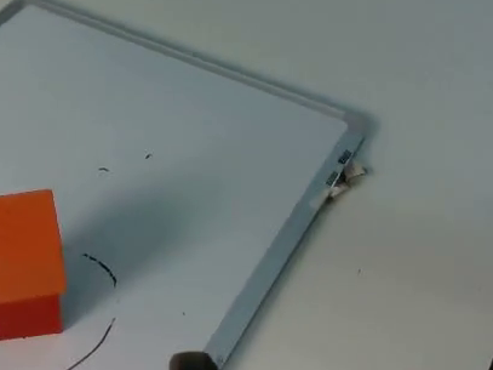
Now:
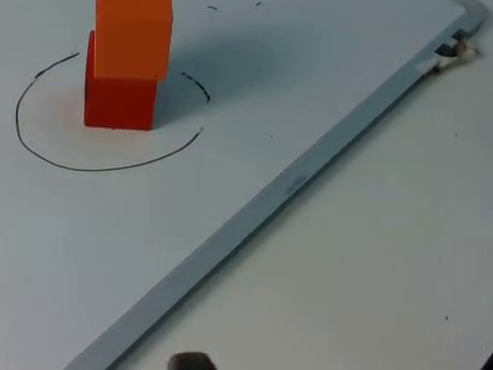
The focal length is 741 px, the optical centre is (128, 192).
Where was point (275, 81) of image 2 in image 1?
[178, 246]
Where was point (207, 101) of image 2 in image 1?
[114, 284]
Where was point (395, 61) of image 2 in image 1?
[290, 199]
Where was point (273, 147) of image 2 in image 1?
[187, 325]
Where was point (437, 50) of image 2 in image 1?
[327, 181]
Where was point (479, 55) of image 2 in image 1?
[368, 172]
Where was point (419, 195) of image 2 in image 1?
[337, 353]
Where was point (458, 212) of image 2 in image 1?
[377, 366]
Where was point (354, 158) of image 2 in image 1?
[268, 320]
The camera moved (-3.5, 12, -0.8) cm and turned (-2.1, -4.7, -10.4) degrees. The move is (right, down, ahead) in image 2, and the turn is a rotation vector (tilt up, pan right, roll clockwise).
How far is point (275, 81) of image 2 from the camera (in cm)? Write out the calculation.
In image 1: (178, 246)
Lens distortion: small
Corrected for the turn = (178, 246) rotated by (2.1, 4.7, 10.4) degrees = (231, 233)
Shift in y = 233 - 81 = 152 px
Pixels from centre = 233 - 192 = 41 px
Depth = (focal length * move down - pixels from centre * move ahead) / shift = (741 * 12 - 41 * (-0.8)) / 152 = (8892 - (-32.8)) / 152 = 8924.8 / 152 = 58.7 cm
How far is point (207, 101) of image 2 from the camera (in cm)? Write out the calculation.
In image 1: (114, 284)
Lens distortion: small
Corrected for the turn = (114, 284) rotated by (2.1, 4.7, 10.4) degrees = (161, 258)
Shift in y = 258 - 101 = 157 px
Pixels from centre = 258 - 192 = 66 px
Depth = (focal length * move down - pixels from centre * move ahead) / shift = (741 * 12 - 66 * (-0.8)) / 157 = (8892 - (-52.8)) / 157 = 8944.8 / 157 = 57.0 cm
